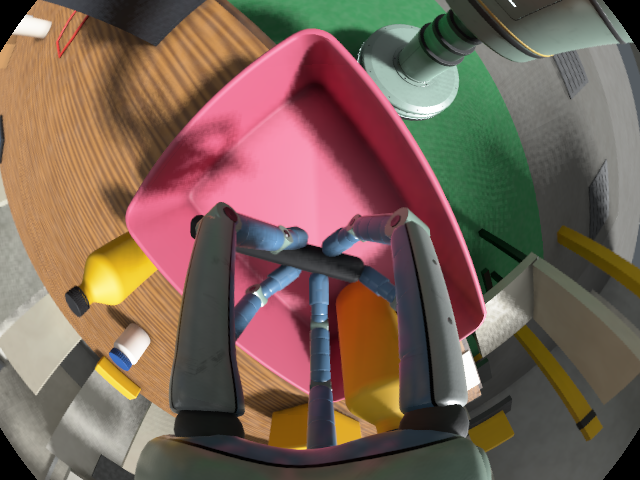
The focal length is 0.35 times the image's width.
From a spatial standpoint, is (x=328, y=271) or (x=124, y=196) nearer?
(x=328, y=271)

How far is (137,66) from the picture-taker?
0.238 metres

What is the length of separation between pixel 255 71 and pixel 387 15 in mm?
1259

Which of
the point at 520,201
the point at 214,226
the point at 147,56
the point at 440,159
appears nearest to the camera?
the point at 214,226

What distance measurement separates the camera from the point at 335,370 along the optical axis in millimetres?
367

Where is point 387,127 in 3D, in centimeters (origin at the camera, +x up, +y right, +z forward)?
(10.7, 6.4, 18.7)

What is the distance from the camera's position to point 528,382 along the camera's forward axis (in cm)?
190.3

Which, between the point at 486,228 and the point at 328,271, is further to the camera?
the point at 486,228

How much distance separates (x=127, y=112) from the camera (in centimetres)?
27.3

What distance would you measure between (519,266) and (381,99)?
110.2 centimetres

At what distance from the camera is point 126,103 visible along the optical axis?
26.5cm

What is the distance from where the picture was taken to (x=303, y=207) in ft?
1.131

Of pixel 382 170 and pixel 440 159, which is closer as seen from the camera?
pixel 382 170

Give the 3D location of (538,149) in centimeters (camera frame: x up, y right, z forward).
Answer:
(63.8, 154.0, 93.8)

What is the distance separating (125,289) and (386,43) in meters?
1.046

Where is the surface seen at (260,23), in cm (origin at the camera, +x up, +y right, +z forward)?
(112.5, -30.9, 74.2)

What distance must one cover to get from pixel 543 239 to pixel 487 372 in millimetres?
1363

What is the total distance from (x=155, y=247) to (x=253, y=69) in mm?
225

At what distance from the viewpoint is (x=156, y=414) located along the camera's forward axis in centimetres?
101.5

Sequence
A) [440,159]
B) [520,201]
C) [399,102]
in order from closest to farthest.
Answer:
[399,102]
[440,159]
[520,201]

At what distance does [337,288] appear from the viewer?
0.399 m

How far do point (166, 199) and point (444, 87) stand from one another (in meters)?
0.996

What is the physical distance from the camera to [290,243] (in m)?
0.124
